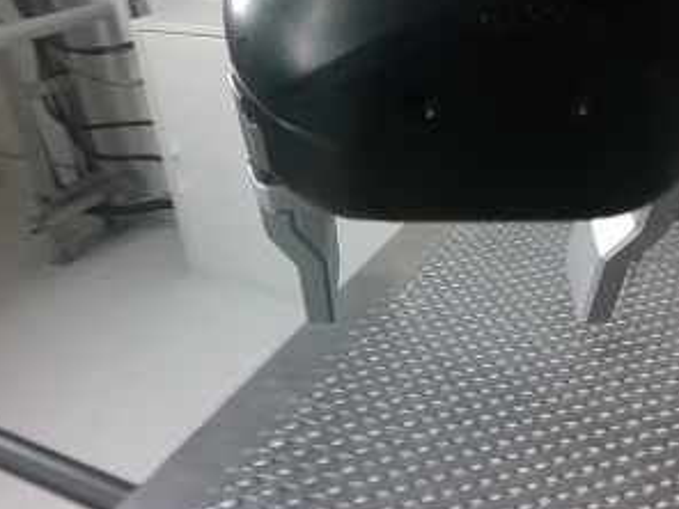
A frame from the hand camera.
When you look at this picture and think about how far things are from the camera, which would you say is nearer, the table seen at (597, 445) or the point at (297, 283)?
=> the table seen at (597, 445)
